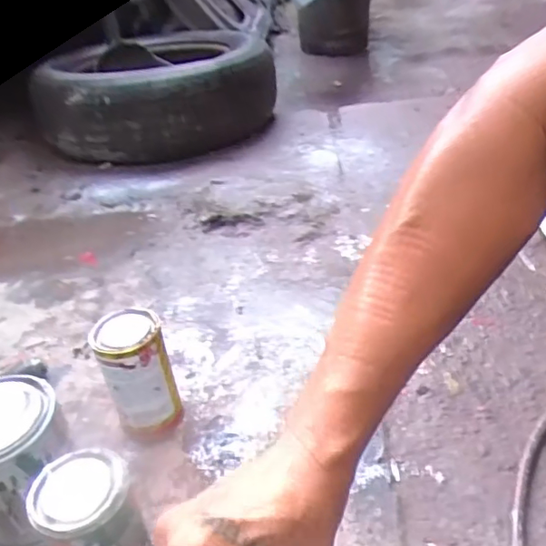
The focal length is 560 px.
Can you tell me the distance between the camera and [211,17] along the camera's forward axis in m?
1.722

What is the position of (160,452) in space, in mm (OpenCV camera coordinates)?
(-122, 193, 600)

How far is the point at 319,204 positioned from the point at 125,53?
85.0cm

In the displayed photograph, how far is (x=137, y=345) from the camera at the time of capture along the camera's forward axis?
553 mm

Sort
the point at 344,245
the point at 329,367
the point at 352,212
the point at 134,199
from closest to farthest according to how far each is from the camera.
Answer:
the point at 329,367
the point at 344,245
the point at 352,212
the point at 134,199

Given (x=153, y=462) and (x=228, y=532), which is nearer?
(x=228, y=532)

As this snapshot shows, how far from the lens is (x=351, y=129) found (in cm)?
129.2

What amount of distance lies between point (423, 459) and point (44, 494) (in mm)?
360

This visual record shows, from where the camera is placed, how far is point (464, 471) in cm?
56.2

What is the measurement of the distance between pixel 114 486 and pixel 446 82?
1533 mm

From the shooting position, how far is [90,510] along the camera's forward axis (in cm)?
40.8

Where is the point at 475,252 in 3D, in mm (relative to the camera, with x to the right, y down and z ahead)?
(111, -11, 306)

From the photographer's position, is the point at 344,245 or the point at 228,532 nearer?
the point at 228,532

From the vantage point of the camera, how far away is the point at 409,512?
20.64 inches

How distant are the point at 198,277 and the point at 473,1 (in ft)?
6.257

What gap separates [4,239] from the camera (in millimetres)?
1061

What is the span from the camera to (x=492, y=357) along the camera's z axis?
67.9cm

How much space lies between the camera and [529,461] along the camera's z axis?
55.3 centimetres

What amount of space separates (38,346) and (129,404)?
0.259 metres

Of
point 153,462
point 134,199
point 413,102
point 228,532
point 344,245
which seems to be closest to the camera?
point 228,532

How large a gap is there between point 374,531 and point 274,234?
0.516 m

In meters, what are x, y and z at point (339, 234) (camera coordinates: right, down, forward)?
(0.108, -0.063, 0.903)

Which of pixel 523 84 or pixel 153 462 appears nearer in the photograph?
pixel 523 84
